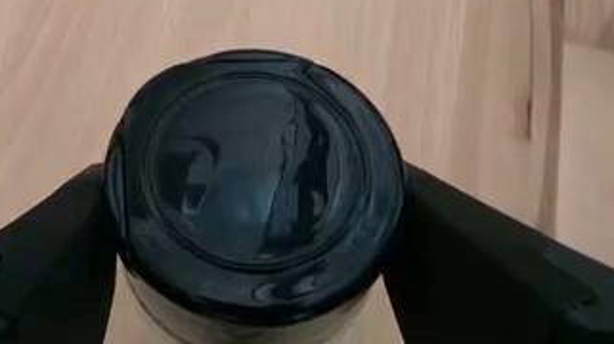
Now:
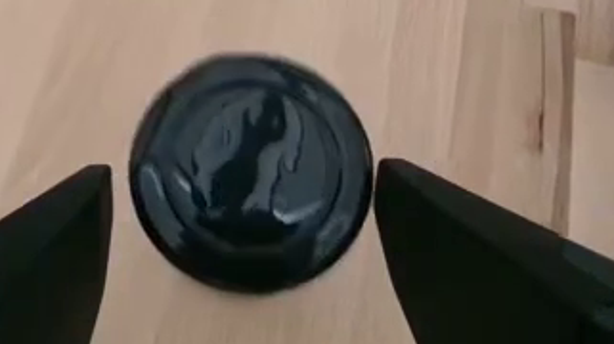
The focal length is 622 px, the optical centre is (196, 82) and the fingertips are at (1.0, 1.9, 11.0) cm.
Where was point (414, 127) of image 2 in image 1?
[415, 120]
